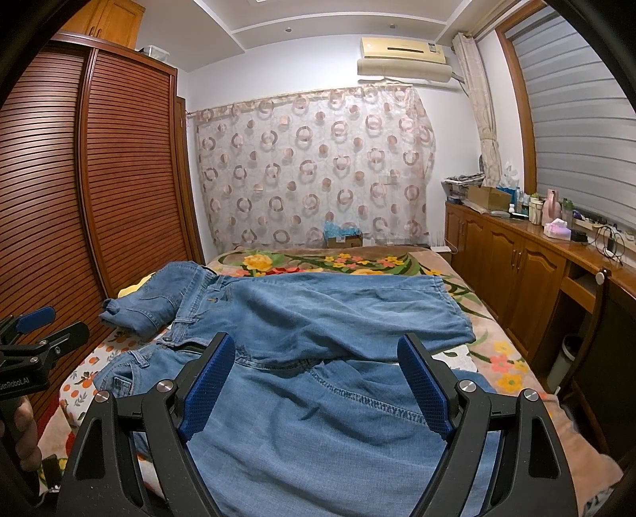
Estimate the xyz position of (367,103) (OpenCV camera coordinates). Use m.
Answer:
(0.504, -1.564, 1.826)

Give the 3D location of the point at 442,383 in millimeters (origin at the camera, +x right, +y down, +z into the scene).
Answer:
(46, 38, 73)

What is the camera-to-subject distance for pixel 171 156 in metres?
1.25

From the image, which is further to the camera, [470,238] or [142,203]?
[470,238]

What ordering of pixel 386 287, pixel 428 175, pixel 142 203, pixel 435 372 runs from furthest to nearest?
pixel 428 175 > pixel 142 203 > pixel 386 287 > pixel 435 372

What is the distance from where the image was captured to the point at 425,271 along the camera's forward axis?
1238 millimetres

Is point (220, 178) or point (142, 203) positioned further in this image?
point (220, 178)

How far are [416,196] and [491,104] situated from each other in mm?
1182

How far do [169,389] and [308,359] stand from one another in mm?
229

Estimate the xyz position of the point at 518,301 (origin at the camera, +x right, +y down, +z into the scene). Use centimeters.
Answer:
(120.8, 15.0, 106.9)

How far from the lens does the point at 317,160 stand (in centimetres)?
209.0

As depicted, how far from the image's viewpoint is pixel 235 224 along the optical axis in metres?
2.37

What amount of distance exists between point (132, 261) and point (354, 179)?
1873 millimetres

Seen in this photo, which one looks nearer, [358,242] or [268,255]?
[268,255]

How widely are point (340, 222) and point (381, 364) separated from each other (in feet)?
6.87

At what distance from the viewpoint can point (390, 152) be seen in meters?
1.97

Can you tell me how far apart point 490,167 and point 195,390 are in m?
2.29

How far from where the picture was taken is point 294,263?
1424 mm

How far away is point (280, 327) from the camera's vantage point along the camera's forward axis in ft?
1.11

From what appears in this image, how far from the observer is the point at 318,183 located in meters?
2.16

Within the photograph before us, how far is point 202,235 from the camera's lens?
7.721 feet

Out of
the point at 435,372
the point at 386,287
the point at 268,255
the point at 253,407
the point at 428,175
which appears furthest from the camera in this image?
the point at 428,175

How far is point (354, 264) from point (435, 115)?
174.8 centimetres
